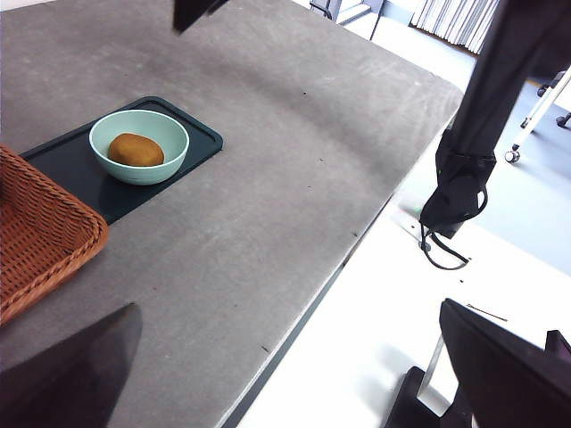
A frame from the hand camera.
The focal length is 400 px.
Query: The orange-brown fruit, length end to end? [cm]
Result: 6.7 centimetres
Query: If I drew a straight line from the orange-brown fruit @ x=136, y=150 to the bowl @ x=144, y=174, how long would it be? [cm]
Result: 4.1 centimetres
